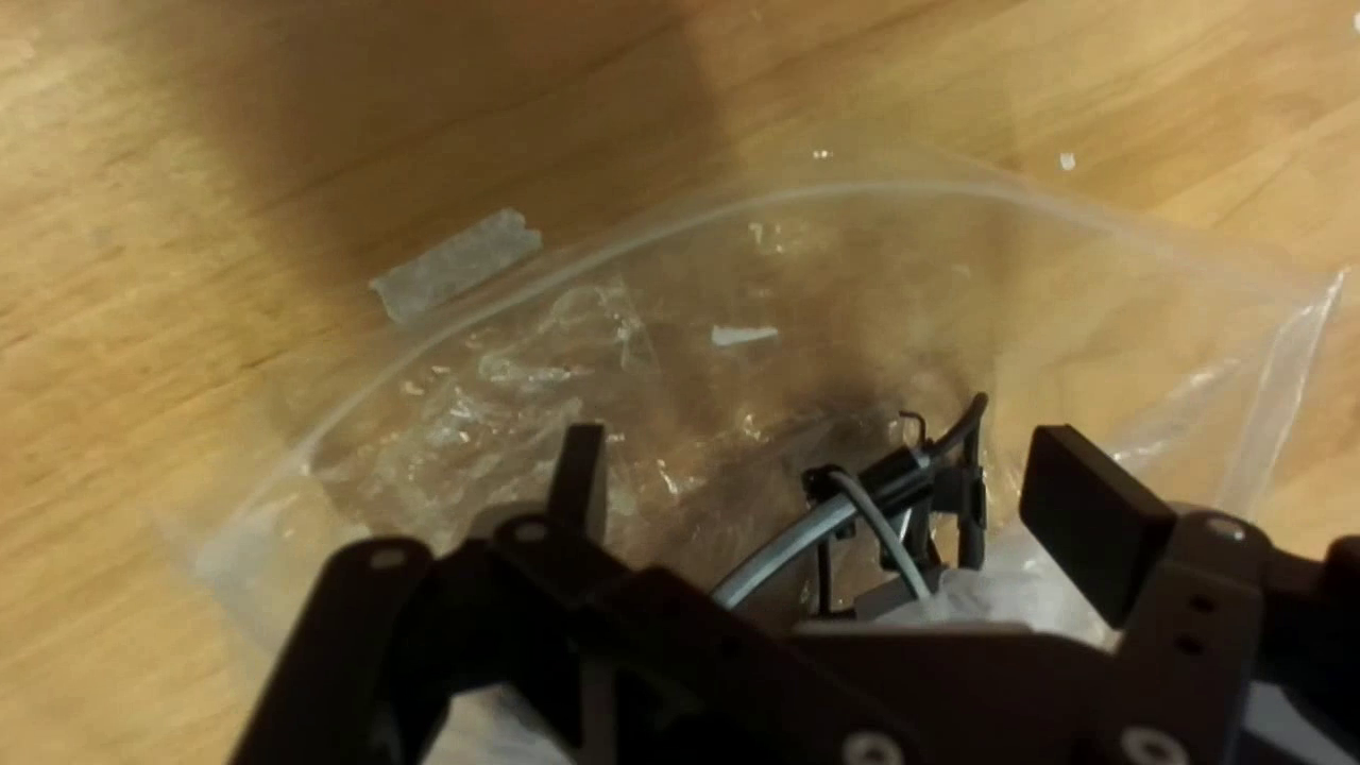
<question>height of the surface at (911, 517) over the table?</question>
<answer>1.0 in</answer>
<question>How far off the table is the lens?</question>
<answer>7.9 in</answer>
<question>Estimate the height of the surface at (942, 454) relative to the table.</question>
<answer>0.8 in</answer>
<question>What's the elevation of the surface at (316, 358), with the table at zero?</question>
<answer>0.0 in</answer>
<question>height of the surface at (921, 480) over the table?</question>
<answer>1.0 in</answer>
